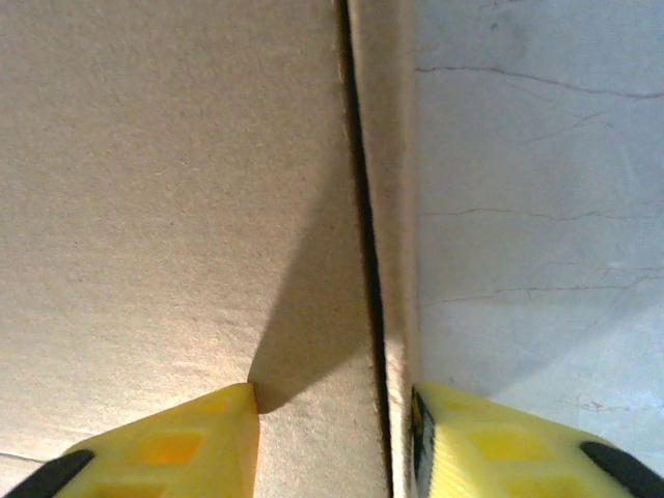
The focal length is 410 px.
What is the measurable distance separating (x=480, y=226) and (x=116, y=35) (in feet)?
0.28

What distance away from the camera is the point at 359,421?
0.10 m

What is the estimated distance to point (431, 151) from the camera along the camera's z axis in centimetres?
9.3

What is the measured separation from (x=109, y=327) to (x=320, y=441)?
65 millimetres

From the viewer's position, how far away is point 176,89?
7.6 cm

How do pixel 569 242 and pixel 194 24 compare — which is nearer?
pixel 194 24

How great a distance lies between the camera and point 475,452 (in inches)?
2.45

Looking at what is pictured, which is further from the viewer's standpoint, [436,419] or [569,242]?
[569,242]

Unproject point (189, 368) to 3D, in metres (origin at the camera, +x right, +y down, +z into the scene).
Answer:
(-0.035, 0.030, 0.104)

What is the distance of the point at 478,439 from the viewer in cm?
6.7

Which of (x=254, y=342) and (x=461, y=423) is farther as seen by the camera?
(x=254, y=342)

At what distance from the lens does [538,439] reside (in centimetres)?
6.6

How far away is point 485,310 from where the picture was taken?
10.9cm

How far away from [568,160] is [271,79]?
6.3 centimetres

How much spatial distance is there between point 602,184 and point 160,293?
10.2 centimetres

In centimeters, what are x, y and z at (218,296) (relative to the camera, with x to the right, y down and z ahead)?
(-2.5, 1.0, 9.2)

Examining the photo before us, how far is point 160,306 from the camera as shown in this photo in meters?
0.10

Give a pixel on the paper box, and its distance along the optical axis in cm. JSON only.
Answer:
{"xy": [302, 342], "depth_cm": 9.1}
